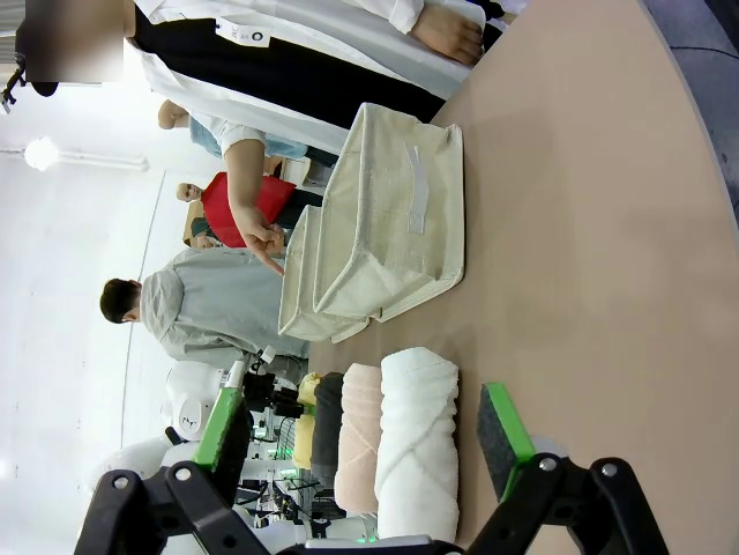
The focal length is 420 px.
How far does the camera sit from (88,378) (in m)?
3.69

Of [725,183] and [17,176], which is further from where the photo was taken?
[17,176]

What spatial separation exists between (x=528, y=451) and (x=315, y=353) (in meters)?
1.13

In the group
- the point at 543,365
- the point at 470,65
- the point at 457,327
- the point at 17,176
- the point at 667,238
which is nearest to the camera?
the point at 667,238

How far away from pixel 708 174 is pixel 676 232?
45mm

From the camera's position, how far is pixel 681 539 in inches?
6.47

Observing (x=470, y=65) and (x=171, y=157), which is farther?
(x=171, y=157)

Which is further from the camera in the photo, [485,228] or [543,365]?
[485,228]

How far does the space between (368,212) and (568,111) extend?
0.23 m

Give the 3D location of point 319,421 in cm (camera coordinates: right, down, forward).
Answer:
(-9.5, 25.2, 74.6)

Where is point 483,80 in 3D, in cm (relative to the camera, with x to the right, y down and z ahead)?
(14.4, -26.3, 48.0)

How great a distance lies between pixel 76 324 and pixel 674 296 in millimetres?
4945

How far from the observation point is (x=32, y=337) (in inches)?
138.33

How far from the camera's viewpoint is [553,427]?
0.30m

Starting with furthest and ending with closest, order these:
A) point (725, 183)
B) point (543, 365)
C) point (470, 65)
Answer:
point (470, 65), point (543, 365), point (725, 183)

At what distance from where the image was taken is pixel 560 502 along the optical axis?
3.46 inches

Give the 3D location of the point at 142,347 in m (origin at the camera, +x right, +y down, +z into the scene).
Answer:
(-2.468, 0.670, 4.043)

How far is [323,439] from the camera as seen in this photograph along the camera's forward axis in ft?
2.39

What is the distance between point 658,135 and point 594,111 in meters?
0.08

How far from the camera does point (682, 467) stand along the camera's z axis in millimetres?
182

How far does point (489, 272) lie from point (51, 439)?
15.939 feet

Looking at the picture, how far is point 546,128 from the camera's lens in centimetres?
35.6

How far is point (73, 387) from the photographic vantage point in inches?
141.48
